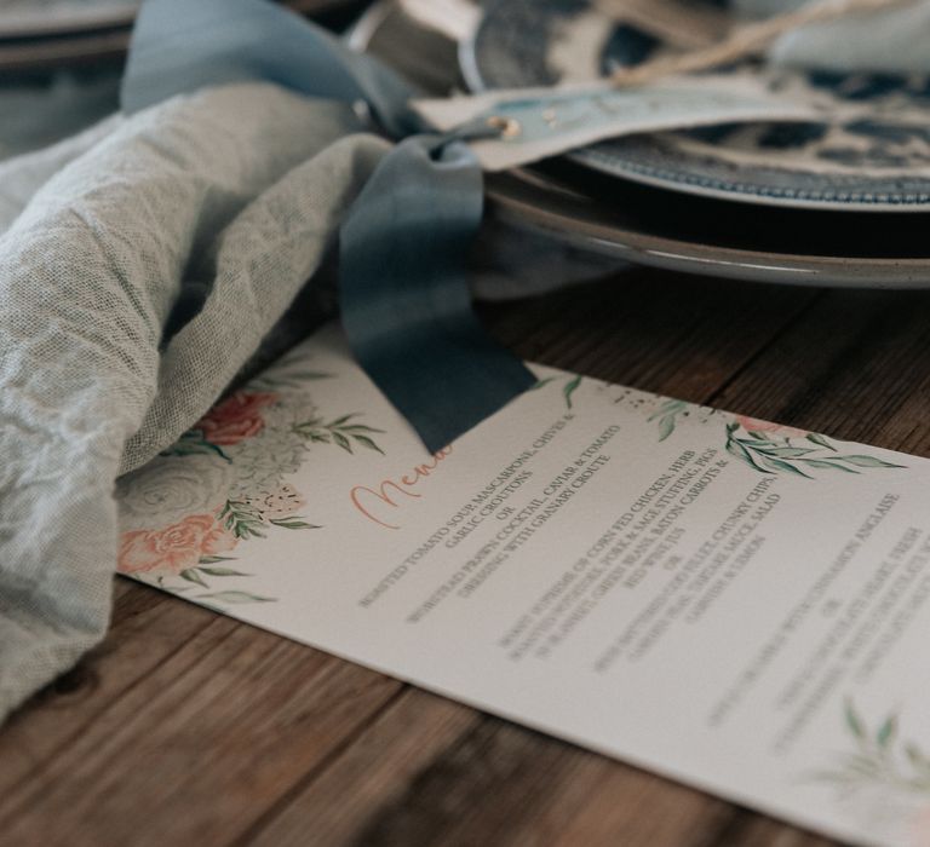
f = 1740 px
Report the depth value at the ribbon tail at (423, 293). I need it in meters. I'd estimate 0.365 meters.
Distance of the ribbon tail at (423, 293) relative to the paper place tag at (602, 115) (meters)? Estimated: 0.056 meters.
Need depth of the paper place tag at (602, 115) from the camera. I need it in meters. About 0.377 meters from the camera.
